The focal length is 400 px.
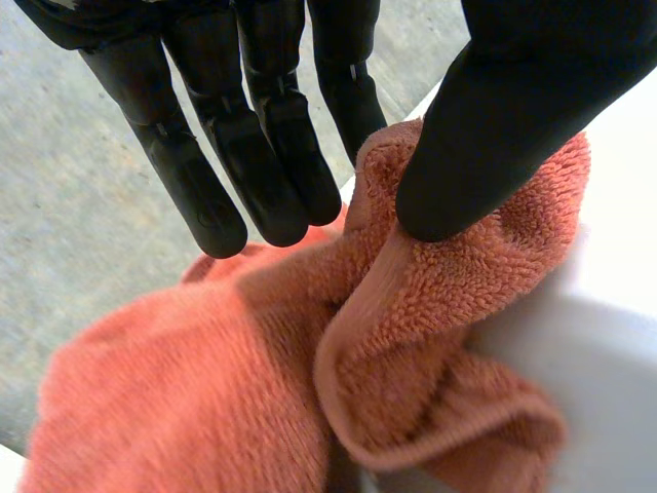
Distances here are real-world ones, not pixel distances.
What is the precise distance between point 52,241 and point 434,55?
502 mm

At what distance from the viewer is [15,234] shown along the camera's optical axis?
397 millimetres

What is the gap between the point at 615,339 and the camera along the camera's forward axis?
4.00 inches

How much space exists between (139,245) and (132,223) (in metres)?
0.03

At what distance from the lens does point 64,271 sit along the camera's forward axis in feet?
1.35

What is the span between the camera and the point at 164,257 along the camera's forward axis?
0.44 meters

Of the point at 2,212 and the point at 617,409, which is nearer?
the point at 617,409

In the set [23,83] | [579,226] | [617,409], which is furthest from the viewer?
[23,83]

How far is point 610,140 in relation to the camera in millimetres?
162

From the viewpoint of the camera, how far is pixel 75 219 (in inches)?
16.23

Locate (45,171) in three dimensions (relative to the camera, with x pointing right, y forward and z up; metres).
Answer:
(-0.284, 0.400, 0.079)

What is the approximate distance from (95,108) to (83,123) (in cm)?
2.0

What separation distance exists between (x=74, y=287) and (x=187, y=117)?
215 mm

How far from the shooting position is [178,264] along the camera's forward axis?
44.8 cm

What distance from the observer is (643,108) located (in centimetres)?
16.1

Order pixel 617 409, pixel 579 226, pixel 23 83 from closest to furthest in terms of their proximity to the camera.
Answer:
pixel 617 409
pixel 579 226
pixel 23 83

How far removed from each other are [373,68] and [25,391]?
0.53 m

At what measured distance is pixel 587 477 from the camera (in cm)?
8.5

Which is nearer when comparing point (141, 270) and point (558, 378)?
point (558, 378)

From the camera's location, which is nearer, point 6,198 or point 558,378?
point 558,378

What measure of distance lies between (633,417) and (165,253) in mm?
434

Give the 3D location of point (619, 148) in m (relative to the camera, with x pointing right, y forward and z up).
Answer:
(0.112, 0.155, 0.039)

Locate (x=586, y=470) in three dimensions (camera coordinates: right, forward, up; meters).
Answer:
(0.056, 0.086, -0.048)
